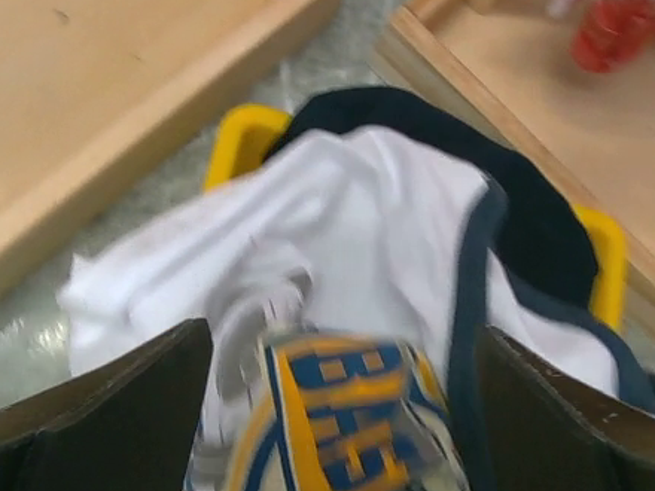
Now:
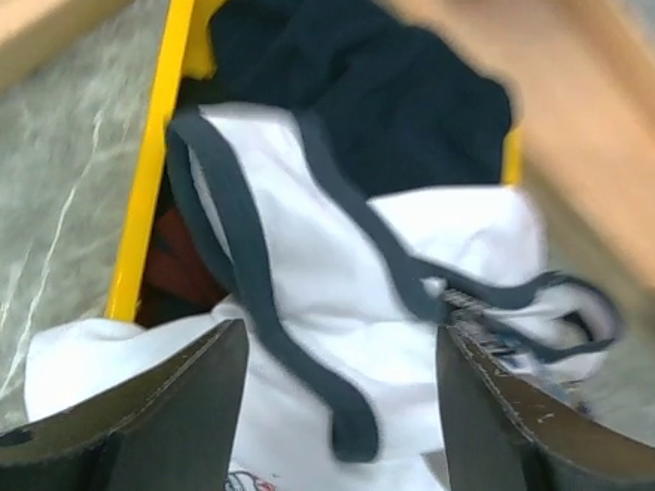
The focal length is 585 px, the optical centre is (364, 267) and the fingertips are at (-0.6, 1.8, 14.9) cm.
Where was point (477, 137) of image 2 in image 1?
[563, 276]
